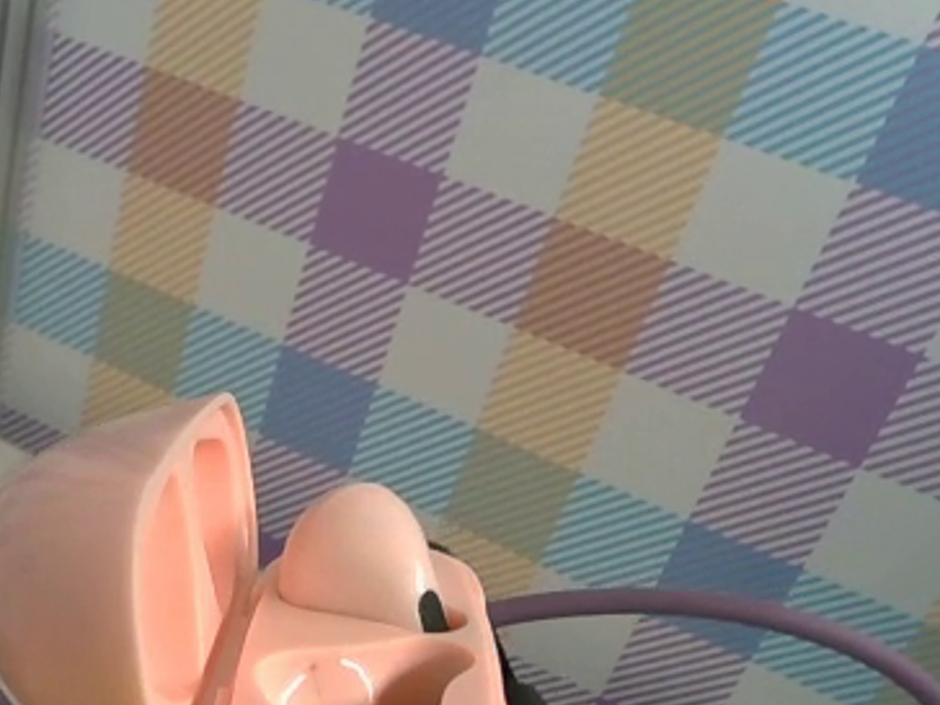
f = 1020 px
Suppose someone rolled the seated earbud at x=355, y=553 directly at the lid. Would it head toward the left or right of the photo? Left
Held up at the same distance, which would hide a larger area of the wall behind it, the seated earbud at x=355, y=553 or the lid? The lid
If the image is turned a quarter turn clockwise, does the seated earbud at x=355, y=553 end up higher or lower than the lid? Lower
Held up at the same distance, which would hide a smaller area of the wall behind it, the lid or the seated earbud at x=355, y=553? The seated earbud
